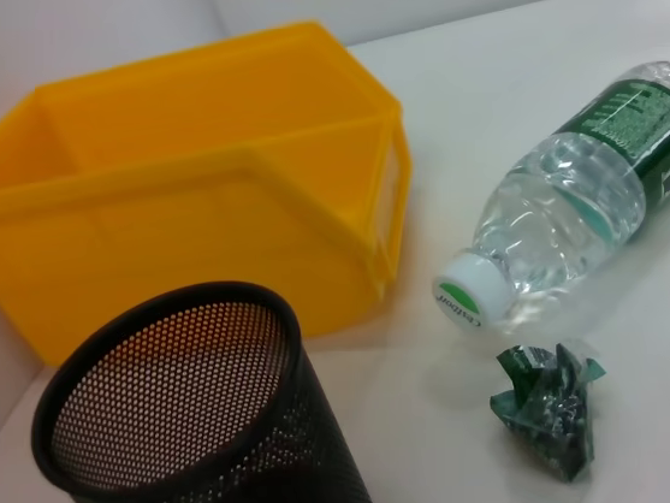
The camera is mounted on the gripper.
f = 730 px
Estimate the true distance between pixel (x=650, y=138) and pixel (x=132, y=344). (in centimeters) Answer: 24.1 centimeters
How far away does pixel (x=179, y=86) sit from the point where this was shot, in centimeters? Answer: 41.6 centimeters
So how far away from us is pixel (x=650, y=138) in this picture, in centimeters? Answer: 33.2 centimeters
checking depth order, pixel (x=577, y=249) or pixel (x=229, y=132) nearer the camera? Answer: pixel (x=577, y=249)
what is distance between pixel (x=179, y=86) and pixel (x=577, y=249)
(in centimeters) Answer: 23.6 centimeters
